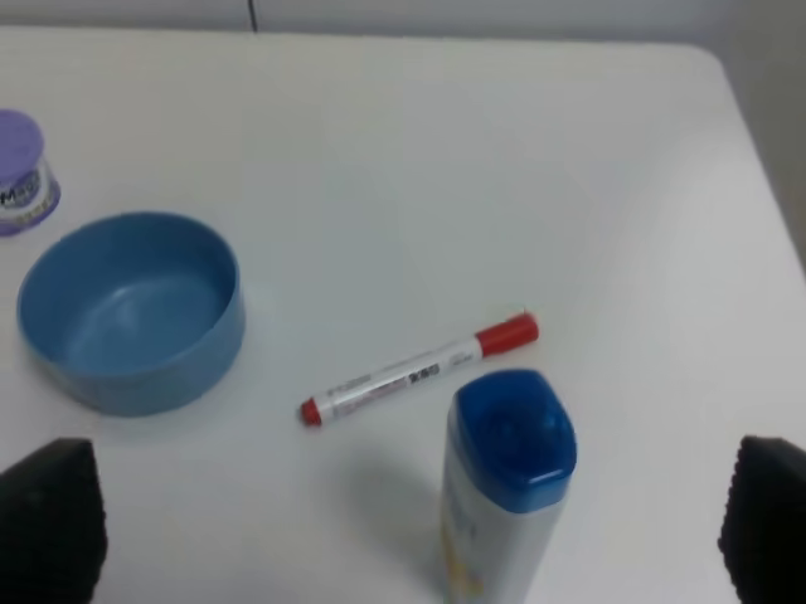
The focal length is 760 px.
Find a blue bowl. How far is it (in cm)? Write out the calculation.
Position in the image: (127, 308)
Opposite edges: (114, 215), (148, 415)
Apparent size = √((148 − 114)² + (415 − 215)²) = 203 px
True size ≈ 11.4 cm
Depth = focal length × true size / apparent size = 760 × 11.4 / 203 = 42.7 cm
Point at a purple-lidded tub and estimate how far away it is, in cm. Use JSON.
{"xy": [23, 170], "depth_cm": 45.8}
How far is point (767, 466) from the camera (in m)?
0.111
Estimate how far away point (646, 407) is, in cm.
40.7
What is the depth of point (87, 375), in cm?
35.7
